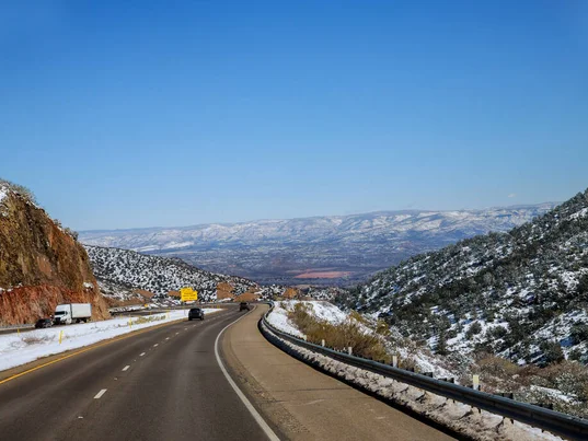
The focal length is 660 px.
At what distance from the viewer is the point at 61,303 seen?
62.1 m

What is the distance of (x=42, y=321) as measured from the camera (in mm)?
52942

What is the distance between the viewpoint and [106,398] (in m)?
14.3

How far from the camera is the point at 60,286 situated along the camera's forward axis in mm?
64475

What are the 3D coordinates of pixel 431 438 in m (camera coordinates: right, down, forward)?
(2.03, 3.20, 9.69)

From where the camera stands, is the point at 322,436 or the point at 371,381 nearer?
the point at 322,436

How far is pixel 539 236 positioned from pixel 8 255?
1856 inches

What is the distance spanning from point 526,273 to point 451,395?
4346 cm

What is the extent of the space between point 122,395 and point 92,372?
5.72 meters

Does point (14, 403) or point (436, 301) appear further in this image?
point (436, 301)

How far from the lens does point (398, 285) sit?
73174mm

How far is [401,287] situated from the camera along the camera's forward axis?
71.0 metres

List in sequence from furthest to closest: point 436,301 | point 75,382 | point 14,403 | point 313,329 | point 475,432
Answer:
1. point 436,301
2. point 313,329
3. point 75,382
4. point 14,403
5. point 475,432

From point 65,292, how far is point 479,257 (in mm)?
40919

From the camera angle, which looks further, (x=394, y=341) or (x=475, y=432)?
(x=394, y=341)

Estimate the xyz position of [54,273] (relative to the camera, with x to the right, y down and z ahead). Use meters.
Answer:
(-23.23, 5.09, 64.36)

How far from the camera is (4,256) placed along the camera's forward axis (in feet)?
181

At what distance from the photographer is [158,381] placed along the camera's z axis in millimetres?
17640

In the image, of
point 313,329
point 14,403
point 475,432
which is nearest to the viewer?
point 475,432

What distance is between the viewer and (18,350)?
1155 inches

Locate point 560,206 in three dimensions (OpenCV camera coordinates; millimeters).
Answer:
(29177, -1560, 72141)

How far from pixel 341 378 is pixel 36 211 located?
5402 cm

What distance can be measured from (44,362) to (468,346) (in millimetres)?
25606
